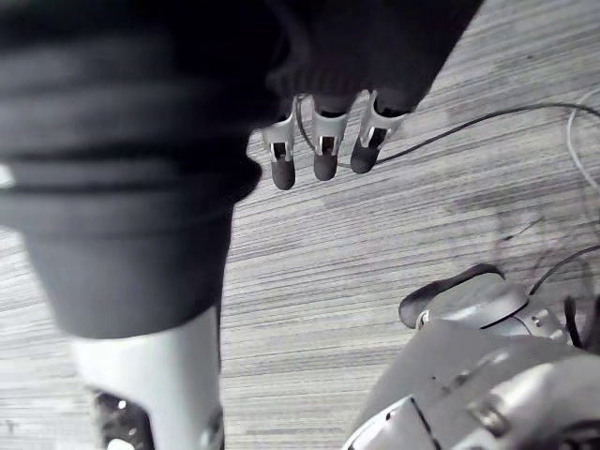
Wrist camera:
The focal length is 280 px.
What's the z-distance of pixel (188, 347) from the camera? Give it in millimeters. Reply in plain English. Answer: Along the camera's viewing axis, pixel (188, 347) is 69 millimeters out.
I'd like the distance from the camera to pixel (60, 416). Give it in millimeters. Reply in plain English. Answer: Along the camera's viewing axis, pixel (60, 416) is 771 millimeters out.
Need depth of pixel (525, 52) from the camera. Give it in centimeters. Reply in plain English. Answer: Seen from the camera, pixel (525, 52) lies at a depth of 53.4 centimeters.
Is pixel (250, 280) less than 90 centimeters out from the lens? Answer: yep
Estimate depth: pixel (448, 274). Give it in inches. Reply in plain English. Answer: Looking through the camera, pixel (448, 274) is about 22.0 inches away.
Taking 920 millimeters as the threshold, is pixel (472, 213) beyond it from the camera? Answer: nope
